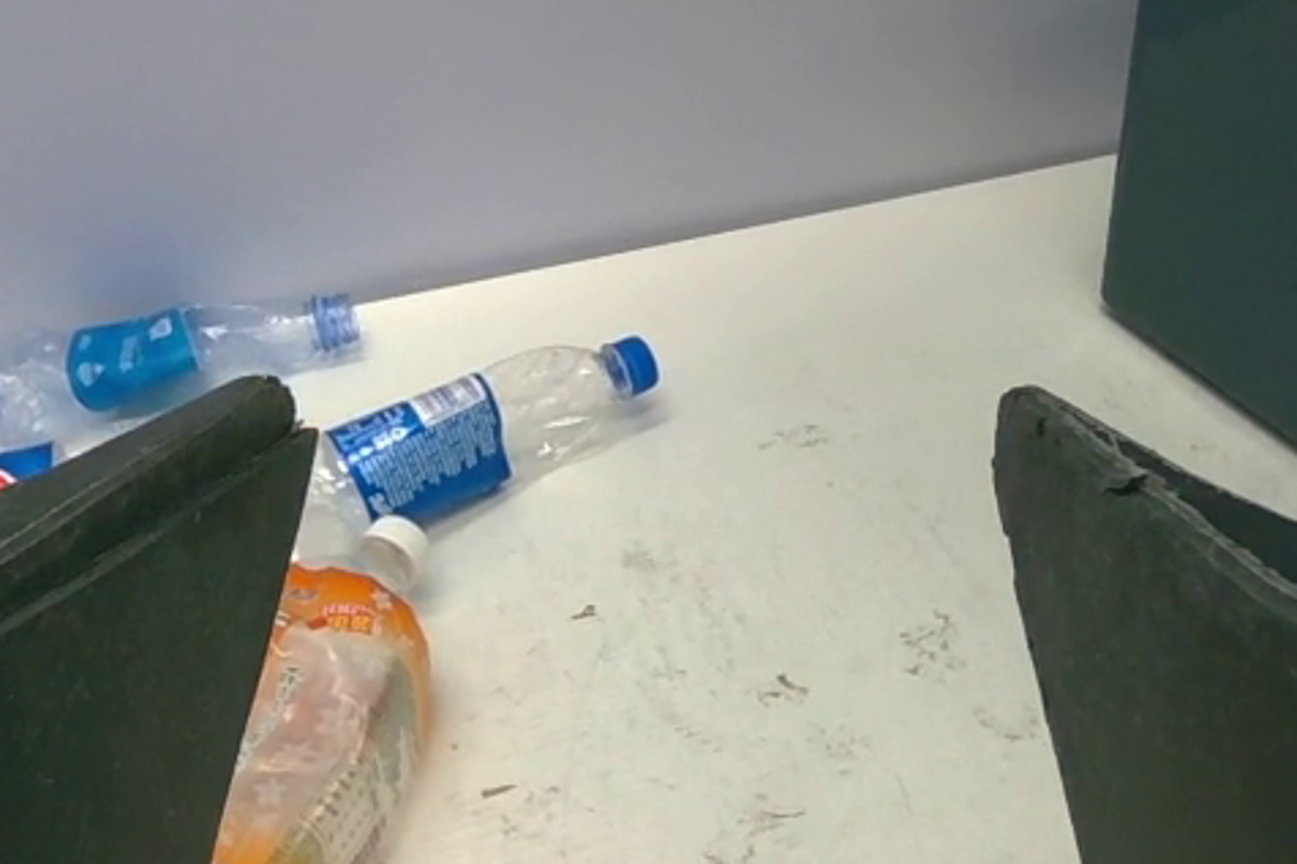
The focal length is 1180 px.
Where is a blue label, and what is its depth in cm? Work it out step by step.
Position in the image: (420, 448)
Edge pixels: (355, 485), (499, 427)
Size in pixels = √((499 - 355)² + (485 - 427)²) = 155 px
Real size ≈ 7.2 cm
Depth = focal length × real size / size in pixels = 1180 × 7.2 / 155 = 54.8 cm
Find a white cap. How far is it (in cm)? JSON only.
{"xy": [396, 543], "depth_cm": 50.7}
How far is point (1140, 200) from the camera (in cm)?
65.4
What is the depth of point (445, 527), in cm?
57.1
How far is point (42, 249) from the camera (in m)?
0.65
